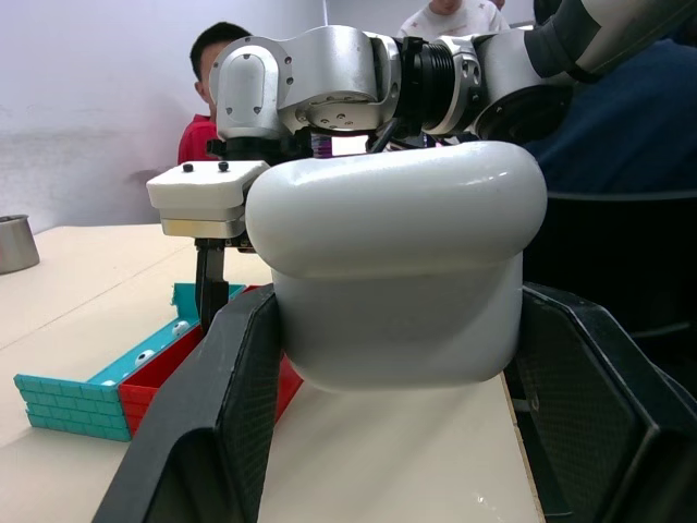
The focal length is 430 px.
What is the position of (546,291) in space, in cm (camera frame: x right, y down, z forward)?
(4.0, 0.6, 8.6)

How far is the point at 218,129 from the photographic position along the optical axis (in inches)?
10.89

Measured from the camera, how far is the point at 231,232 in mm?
241

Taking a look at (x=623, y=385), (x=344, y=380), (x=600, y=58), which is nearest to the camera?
(x=623, y=385)

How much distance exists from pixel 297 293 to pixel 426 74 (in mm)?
255

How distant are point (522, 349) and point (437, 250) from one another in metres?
0.03

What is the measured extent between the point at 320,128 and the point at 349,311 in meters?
0.23

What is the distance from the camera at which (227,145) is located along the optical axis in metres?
0.28

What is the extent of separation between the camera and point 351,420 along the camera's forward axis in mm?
289

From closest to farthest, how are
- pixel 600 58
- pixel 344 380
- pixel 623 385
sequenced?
1. pixel 623 385
2. pixel 344 380
3. pixel 600 58

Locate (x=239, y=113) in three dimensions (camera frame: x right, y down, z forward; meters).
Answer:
(-0.069, -0.093, 0.270)

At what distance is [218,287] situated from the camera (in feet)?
0.91

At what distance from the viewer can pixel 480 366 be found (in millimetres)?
86

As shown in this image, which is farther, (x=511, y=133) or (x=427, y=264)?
(x=511, y=133)

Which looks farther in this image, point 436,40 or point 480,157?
point 436,40

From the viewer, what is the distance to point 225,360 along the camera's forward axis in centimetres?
6.7

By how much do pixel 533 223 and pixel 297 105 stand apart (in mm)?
224

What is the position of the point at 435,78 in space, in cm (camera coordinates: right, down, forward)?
(6.0, -12.7, 29.6)

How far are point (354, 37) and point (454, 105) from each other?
0.08 m

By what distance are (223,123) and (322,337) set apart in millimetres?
225

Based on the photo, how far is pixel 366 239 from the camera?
2.95 inches

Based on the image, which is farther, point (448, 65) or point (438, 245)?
point (448, 65)

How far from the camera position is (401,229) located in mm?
74
